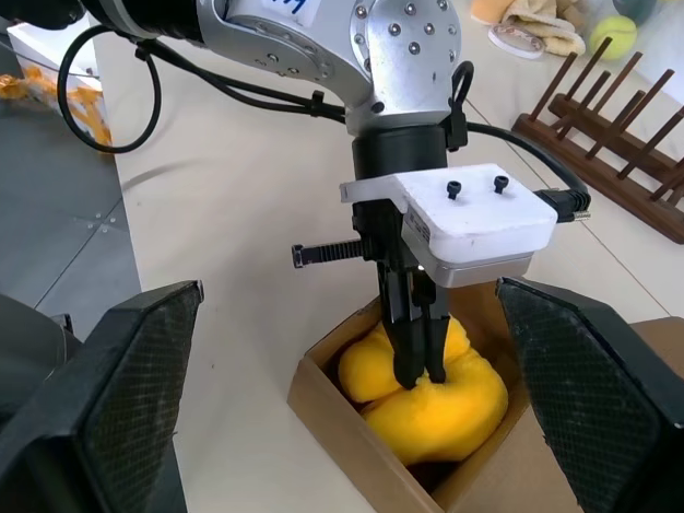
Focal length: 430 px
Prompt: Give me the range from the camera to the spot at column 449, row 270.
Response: It's 14.5 cm away.

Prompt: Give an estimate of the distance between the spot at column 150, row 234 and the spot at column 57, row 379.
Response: Approximately 28.3 cm.

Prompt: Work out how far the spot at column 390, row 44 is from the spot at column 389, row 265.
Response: About 9.9 cm.

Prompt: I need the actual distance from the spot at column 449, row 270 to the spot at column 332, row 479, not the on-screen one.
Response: Somewhere around 15.6 cm.

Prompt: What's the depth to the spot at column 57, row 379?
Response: About 6.0 cm.

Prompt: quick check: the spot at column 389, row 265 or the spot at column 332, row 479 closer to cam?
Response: Pretty sure it's the spot at column 389, row 265.

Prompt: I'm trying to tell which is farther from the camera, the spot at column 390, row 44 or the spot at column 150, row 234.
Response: It's the spot at column 150, row 234.

